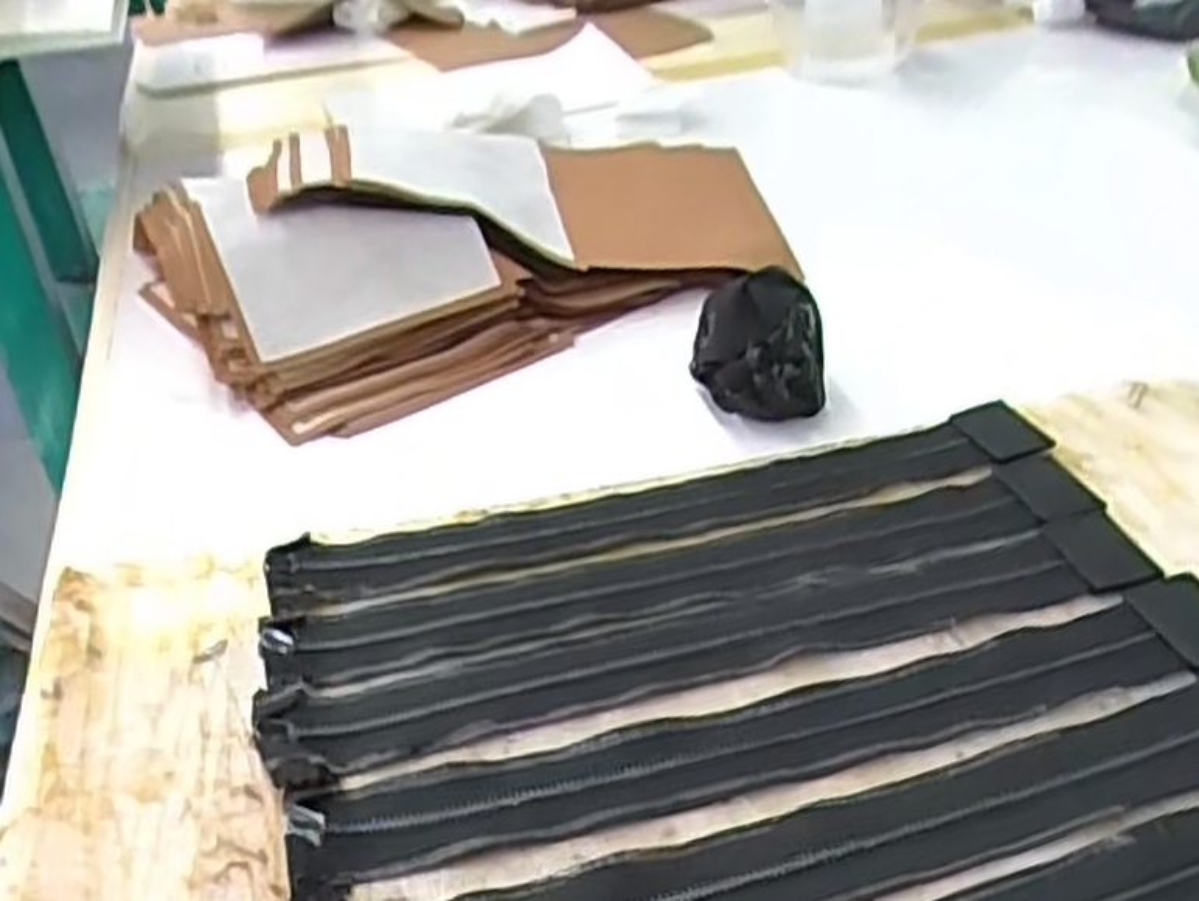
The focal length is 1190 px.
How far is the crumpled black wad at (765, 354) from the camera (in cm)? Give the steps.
Edges: (764, 267), (764, 422)
Physical span ≈ 6.2 cm
Apparent span = 422 − 267 = 155 px
Depth = focal length × physical span / apparent span = 1190 × 6.2 / 155 = 47.6 cm
